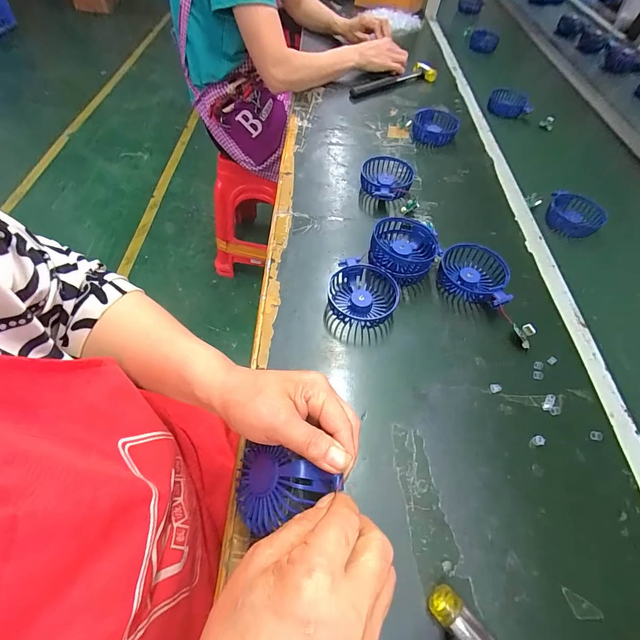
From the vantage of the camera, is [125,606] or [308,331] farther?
[308,331]

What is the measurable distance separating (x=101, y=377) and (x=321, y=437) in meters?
0.177

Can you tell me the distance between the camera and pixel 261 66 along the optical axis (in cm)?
72.3

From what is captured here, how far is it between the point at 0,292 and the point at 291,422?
0.693 feet

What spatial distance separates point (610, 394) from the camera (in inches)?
15.91

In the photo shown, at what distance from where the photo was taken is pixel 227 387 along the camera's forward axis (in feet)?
0.896

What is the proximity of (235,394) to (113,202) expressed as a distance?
153.4cm

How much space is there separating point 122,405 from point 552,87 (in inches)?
56.09

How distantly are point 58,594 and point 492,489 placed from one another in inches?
13.72

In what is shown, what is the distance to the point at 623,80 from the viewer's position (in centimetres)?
100.6

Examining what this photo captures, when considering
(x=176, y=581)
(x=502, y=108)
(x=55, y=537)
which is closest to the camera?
(x=55, y=537)

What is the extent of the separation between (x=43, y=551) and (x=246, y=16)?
82.6cm

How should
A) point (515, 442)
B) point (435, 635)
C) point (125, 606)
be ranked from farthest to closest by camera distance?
point (515, 442) → point (435, 635) → point (125, 606)

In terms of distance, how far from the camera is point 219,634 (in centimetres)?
17.2

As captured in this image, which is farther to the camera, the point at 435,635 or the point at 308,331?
the point at 308,331

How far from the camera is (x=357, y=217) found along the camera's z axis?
55.5 cm

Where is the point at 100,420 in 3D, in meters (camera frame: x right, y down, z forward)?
(-0.163, 0.074, 0.255)

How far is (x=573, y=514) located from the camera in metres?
0.324

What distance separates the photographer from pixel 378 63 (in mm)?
785

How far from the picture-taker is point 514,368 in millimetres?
408

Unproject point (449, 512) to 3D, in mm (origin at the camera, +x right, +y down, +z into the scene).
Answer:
(123, 181, 324)

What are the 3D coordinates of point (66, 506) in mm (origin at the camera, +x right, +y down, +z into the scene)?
(-141, 104, 191)
